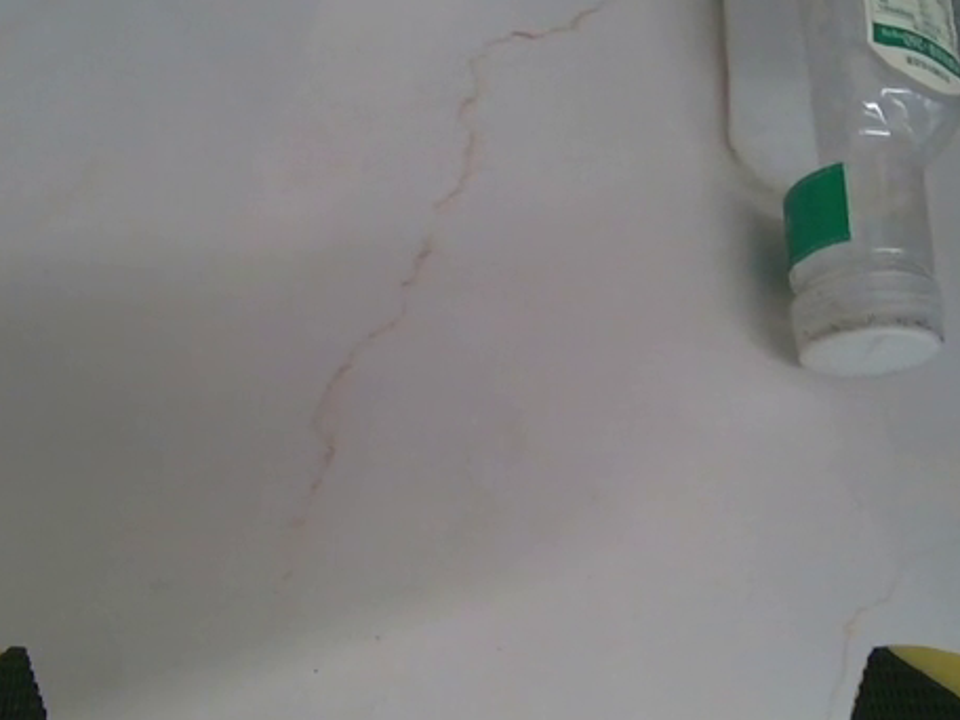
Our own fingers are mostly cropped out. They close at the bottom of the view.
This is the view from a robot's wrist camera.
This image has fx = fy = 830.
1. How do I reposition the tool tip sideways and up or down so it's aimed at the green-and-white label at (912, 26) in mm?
144 to the right, 62 up
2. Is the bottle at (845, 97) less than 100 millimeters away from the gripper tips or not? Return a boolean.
false
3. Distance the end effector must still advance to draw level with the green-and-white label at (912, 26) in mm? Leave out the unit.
202
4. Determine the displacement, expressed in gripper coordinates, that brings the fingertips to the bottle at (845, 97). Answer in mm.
124 to the right, 42 up, 194 forward
